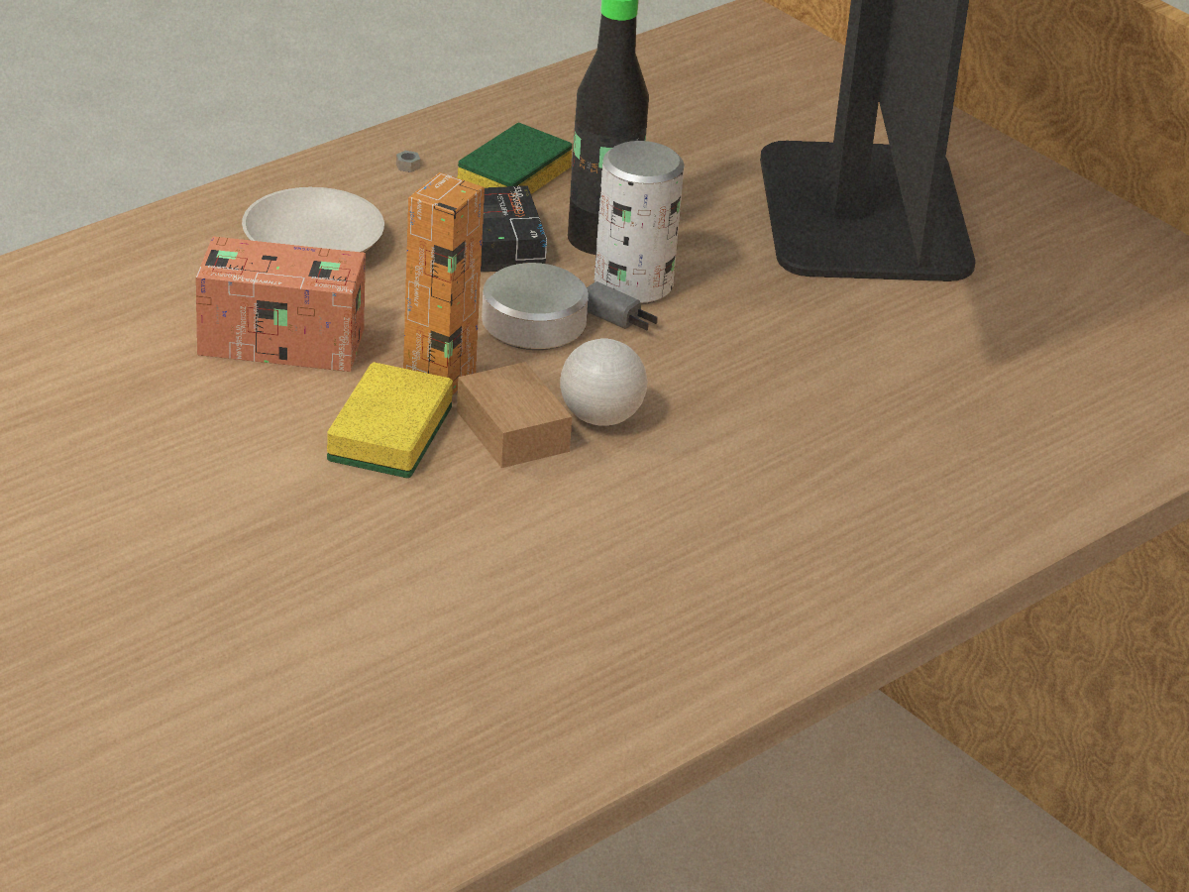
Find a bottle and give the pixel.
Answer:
(605, 116)

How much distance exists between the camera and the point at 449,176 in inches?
87.68

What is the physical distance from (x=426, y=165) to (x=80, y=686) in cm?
75.8

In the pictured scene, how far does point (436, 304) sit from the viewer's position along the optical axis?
7.346 ft

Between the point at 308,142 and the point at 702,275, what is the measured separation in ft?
5.402

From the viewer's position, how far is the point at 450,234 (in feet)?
7.210

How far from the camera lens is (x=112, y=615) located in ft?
6.700

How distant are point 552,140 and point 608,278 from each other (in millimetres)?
224

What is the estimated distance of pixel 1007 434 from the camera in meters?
2.295

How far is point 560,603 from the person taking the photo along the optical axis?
2.086m

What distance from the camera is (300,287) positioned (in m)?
2.269

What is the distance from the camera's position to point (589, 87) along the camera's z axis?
7.879 ft

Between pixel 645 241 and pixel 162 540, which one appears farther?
pixel 645 241

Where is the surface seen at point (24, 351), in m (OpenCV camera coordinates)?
(-0.449, -0.075, 2.304)

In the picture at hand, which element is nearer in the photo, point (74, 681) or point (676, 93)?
point (74, 681)

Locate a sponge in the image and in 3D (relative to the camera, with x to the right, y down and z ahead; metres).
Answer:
(517, 160), at (-0.067, -0.249, 2.549)

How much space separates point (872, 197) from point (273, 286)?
582 millimetres

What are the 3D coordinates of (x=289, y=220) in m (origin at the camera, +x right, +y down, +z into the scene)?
(-0.258, -0.191, 2.480)

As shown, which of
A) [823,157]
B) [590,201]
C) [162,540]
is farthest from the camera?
[823,157]
